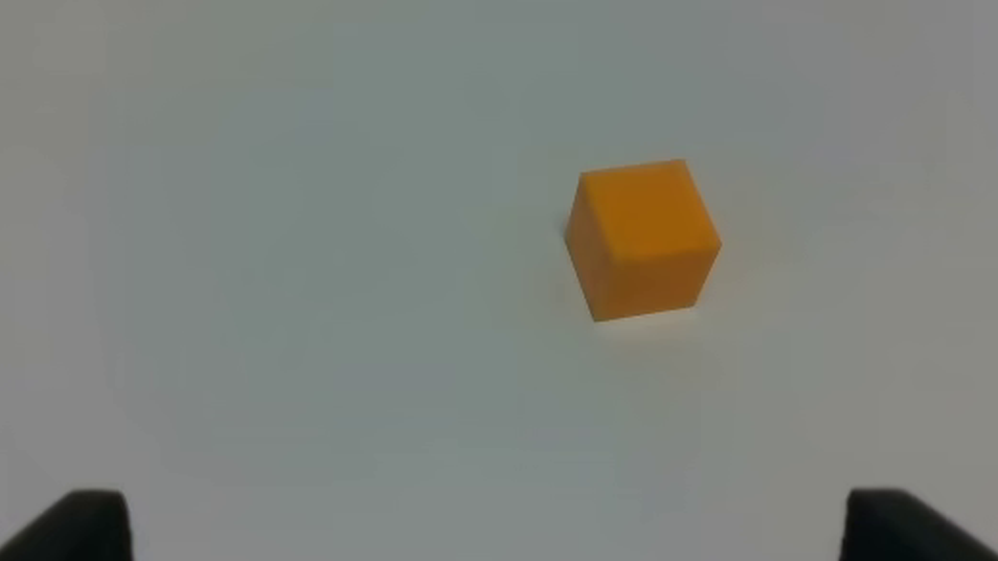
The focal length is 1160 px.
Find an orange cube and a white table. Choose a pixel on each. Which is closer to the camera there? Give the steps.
Orange cube: pixel (644, 238), depth ~ 32.5 cm
White table: pixel (226, 161), depth ~ 37.8 cm
Comparison: 32.5 < 37.8
Answer: orange cube
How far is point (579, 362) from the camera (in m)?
0.33
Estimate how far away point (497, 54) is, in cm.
41.9
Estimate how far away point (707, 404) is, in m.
0.32
